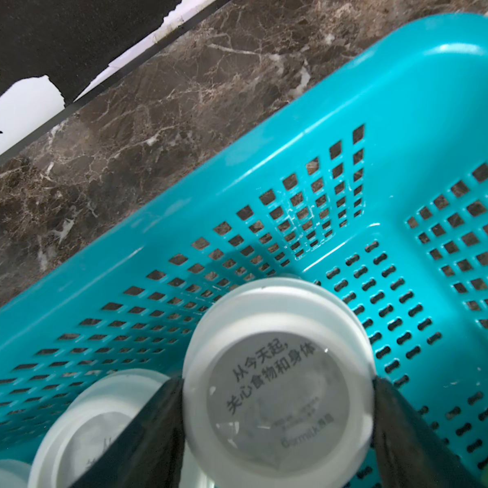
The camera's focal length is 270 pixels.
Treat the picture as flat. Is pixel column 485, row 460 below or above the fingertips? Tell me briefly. In the picture, pixel column 485, row 460 is below the fingertips.
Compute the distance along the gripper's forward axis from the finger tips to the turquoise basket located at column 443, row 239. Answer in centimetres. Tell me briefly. It's 6.5cm.
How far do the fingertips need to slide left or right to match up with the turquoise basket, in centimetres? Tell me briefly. Approximately 8.6cm to the right.
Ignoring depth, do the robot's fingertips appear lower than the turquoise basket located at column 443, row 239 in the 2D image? Yes.
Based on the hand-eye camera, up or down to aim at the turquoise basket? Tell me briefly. Head up to aim at the turquoise basket.
